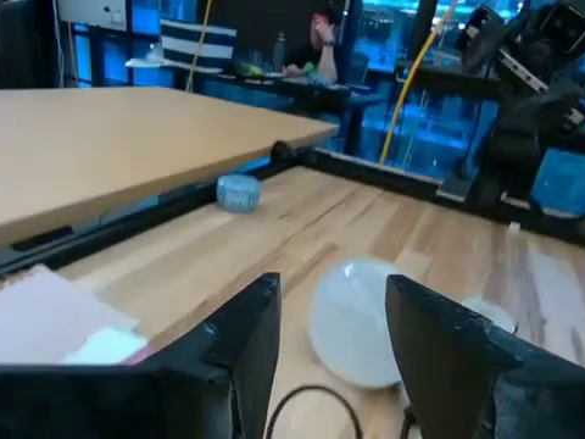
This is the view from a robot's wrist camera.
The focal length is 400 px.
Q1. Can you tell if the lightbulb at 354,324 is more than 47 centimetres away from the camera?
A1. No

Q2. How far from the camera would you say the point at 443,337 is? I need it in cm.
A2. Roughly 7.2 centimetres

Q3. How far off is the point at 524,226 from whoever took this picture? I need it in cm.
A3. Roughly 66.8 centimetres

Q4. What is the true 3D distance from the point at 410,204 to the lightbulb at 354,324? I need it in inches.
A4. Roughly 17.4 inches

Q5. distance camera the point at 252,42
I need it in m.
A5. Roughly 2.613 metres

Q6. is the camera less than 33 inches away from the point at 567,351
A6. Yes

